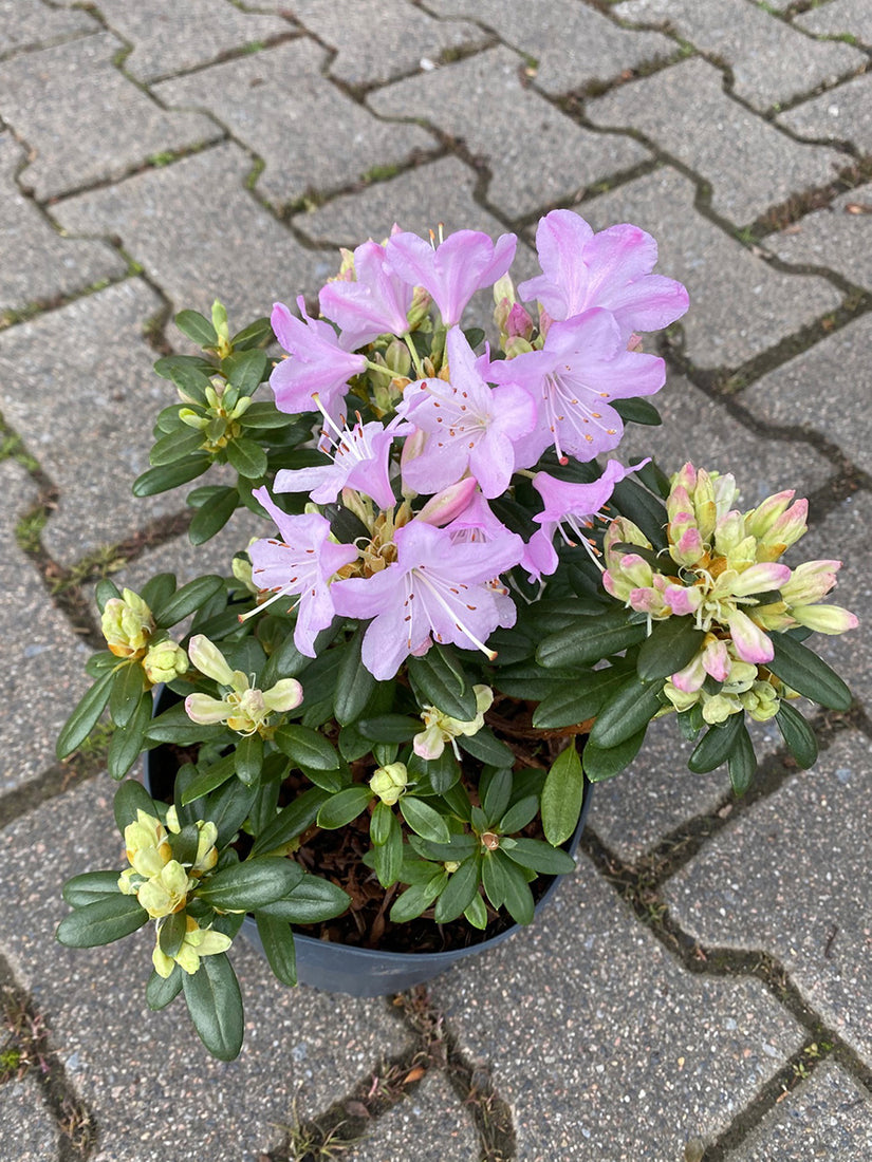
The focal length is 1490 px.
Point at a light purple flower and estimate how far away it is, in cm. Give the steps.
Position in the image: (430, 595)
Endpoints: (347, 616), (521, 554)
Apparent span = sqrt((521 - 347)**2 + (616 - 554)**2) = 185 px
Physical span ~ 6.1 cm
Distance = focal length * physical span / apparent span = 1490 * 6.1 / 185 = 49.1 cm
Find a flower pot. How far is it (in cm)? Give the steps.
Position in the image: (356, 959)
Endpoints: (147, 788), (457, 962)
Apparent span = sqrt((457 - 147)**2 + (962 - 788)**2) = 355 px
Physical span ~ 15.7 cm
Distance = focal length * physical span / apparent span = 1490 * 15.7 / 355 = 65.9 cm
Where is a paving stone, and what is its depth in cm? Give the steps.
Position in the image: (522, 150)
Endpoints: (390, 85), (627, 169)
Apparent span = sqrt((627 - 390)**2 + (169 - 85)**2) = 251 px
Physical span ~ 19.2 cm
Distance = focal length * physical span / apparent span = 1490 * 19.2 / 251 = 114.0 cm
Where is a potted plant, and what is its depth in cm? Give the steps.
Position in the image: (425, 612)
Endpoints: (151, 1000), (681, 286)
Apparent span = sqrt((681 - 151)**2 + (1000 - 286)**2) = 889 px
Physical span ~ 32.3 cm
Distance = focal length * physical span / apparent span = 1490 * 32.3 / 889 = 54.1 cm
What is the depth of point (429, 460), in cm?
49.0
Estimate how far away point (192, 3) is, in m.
1.257
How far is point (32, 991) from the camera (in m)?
0.726
